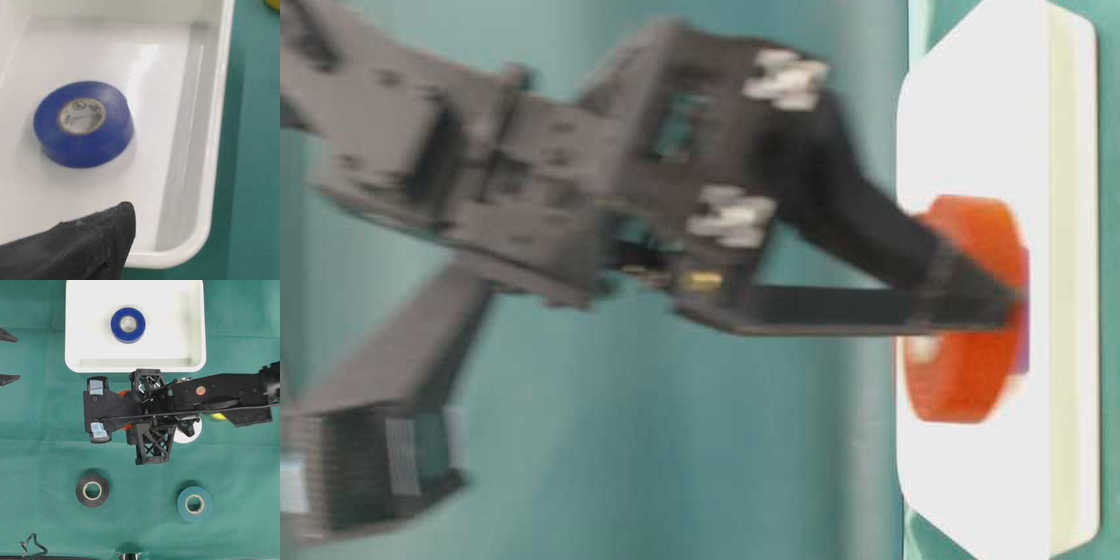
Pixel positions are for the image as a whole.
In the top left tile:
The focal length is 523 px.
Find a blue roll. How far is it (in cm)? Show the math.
Pixel: (84, 123)
Edges: (42, 144), (126, 104)
Apparent size = √((126 − 42)² + (144 − 104)²) = 93 px
Actual size ≈ 7.2 cm
Distance = focal length × actual size ÷ apparent size = 523 × 7.2 ÷ 93 = 40.5 cm
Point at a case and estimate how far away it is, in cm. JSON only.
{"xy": [186, 164], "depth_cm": 40.9}
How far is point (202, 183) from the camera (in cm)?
35.0
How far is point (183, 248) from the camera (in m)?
0.33
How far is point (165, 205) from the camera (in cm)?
38.9
